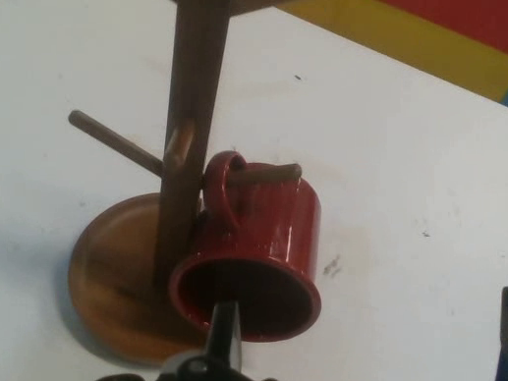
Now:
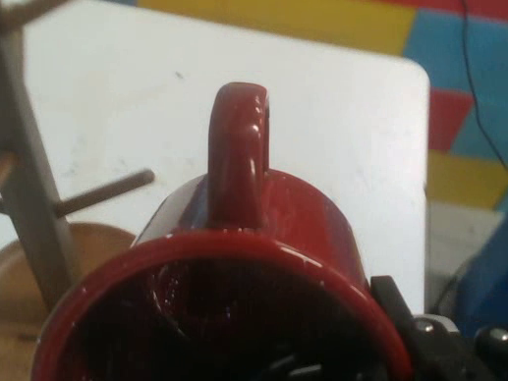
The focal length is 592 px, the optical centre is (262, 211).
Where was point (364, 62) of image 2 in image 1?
[478, 105]
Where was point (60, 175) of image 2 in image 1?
hidden
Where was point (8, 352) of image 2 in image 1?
[105, 299]
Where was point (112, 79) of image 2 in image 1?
[237, 66]
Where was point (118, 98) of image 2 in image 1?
[239, 86]
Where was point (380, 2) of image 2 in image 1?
[495, 49]
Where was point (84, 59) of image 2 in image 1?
hidden
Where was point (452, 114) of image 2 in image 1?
out of view
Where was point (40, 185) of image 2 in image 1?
[201, 156]
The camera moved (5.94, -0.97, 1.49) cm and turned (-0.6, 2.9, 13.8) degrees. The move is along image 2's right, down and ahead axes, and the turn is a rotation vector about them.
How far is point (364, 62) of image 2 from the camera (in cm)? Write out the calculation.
In image 1: (478, 105)
Lens distortion: small
Without the rotation = (478, 105) rotated by (0.6, -2.9, -13.8) degrees = (414, 56)
Parallax in x = 414 - 364 = 50 px
Pixels from centre = 414 - 262 = 152 px
Depth = (focal length × move right - pixels from centre × move ahead) / parallax = (592 × 5.94 - 152 × 1.49) / 50 = (3516.48 - 226.48) / 50 = 3290 / 50 = 65.8 cm
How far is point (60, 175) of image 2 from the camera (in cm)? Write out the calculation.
In image 1: hidden, so can't triangulate
Depth by eye ≈ 53.7 cm
